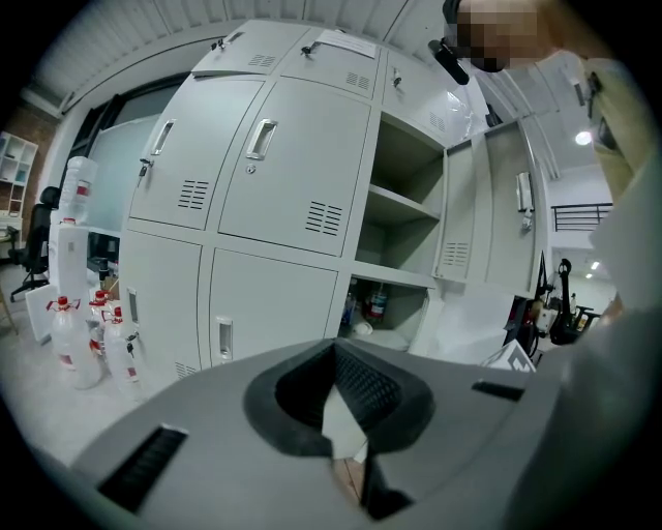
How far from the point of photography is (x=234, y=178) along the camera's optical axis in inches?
10.49

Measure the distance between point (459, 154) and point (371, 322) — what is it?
2.180ft

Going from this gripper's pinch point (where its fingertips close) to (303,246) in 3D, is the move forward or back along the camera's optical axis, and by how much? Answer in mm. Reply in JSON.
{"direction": "forward", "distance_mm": 200}

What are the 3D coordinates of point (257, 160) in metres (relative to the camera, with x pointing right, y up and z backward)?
(-0.157, 0.214, -0.272)

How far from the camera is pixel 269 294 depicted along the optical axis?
0.990 feet

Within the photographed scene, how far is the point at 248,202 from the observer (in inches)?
10.96

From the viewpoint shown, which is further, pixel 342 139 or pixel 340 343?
pixel 342 139

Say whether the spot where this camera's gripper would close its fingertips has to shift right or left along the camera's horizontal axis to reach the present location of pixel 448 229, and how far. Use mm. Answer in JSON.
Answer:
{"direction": "right", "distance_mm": 318}

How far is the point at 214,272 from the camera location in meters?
0.274

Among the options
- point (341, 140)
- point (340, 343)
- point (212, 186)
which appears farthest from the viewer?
point (341, 140)

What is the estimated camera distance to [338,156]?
0.307 m

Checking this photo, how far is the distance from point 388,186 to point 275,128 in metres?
0.650

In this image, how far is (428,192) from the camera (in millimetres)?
515

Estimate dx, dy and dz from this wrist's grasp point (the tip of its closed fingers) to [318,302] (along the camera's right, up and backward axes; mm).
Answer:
(-39, -30, -214)

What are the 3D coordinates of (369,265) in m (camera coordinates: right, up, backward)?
(0.083, -0.005, -0.343)

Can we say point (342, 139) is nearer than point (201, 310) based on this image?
No

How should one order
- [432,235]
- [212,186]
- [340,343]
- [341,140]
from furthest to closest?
[432,235]
[341,140]
[212,186]
[340,343]

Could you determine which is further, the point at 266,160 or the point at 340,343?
the point at 266,160

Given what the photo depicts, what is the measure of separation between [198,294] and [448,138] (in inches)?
33.38

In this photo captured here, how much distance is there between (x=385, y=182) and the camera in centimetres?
74.9

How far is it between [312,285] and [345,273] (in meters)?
0.074

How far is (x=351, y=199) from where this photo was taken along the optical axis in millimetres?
321

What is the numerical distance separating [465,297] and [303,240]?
1.488 feet

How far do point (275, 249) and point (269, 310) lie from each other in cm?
12.5

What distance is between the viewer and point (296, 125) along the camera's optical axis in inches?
10.99

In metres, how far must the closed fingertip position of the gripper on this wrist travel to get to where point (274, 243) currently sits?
0.243

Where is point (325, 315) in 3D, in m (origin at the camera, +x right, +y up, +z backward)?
(-0.016, -0.113, -0.330)
